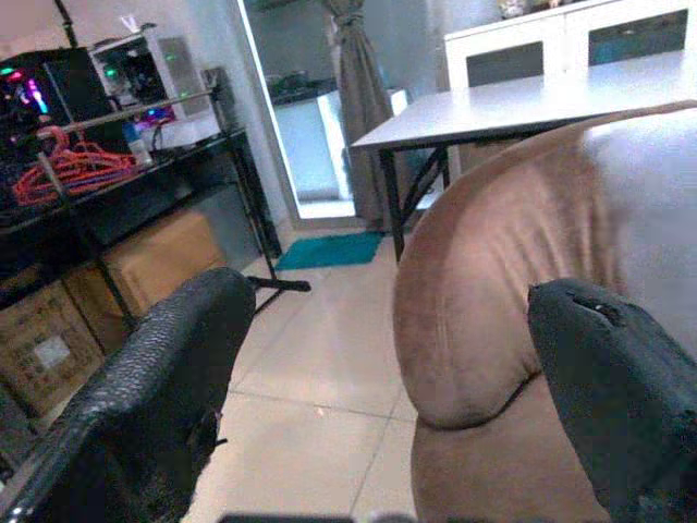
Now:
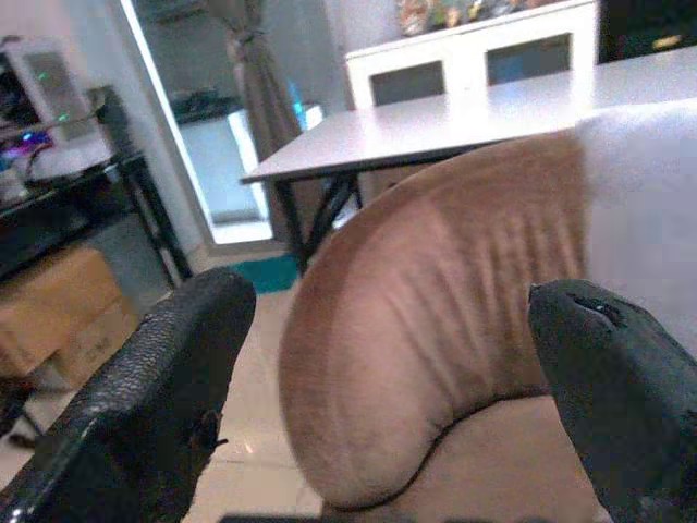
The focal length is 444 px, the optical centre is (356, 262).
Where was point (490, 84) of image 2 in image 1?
[591, 64]
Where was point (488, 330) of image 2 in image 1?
hidden
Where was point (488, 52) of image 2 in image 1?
[591, 32]
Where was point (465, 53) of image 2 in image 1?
[567, 34]
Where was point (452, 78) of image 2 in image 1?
[551, 59]
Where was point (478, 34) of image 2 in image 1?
[582, 13]
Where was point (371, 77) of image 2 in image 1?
[468, 59]
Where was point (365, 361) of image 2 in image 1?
[470, 297]
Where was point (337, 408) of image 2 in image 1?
[445, 333]
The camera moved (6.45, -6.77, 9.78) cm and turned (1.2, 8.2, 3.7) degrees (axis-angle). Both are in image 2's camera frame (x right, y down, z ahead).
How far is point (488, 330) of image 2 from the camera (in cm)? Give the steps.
Match in image 1: hidden, so can't triangulate
Depth by eye ~ 66.1 cm
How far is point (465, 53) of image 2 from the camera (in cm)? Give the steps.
Match in image 1: (567, 34)
Lens distortion: small
With the camera's turn undone = (567, 34) rotated by (-1.2, -8.2, -3.7) degrees = (478, 47)
Shift in x = 478 - 465 = 13 px
Pixels from centre = 478 - 356 = 122 px
Depth = (focal length * move right - pixels from centre * move ahead) / shift = (444 * 6.45 - 122 * 9.78) / 13 = (2863.8 - 1193.16) / 13 = 1670.64 / 13 = 128.5 cm
